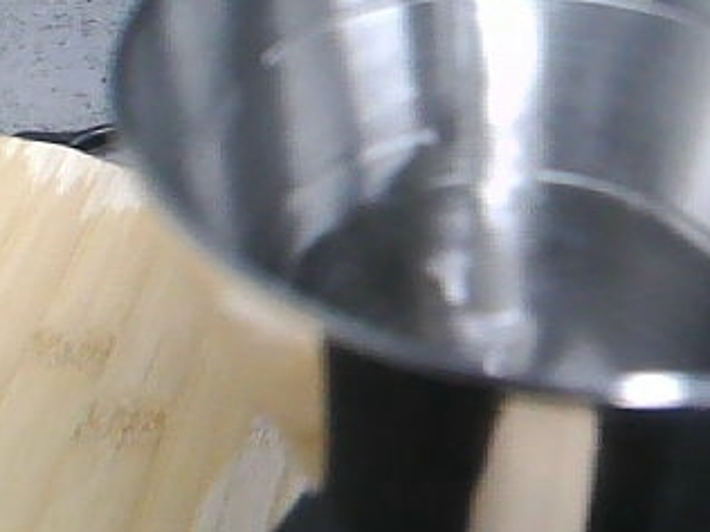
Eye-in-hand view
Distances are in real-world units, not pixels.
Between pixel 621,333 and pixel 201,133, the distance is 5 cm.
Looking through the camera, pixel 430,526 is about 7 cm away.
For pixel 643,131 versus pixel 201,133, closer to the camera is pixel 201,133.
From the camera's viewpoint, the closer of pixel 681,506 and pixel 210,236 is pixel 681,506.
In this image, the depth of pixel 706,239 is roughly 11 cm.
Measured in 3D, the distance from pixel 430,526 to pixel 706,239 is 6 cm.
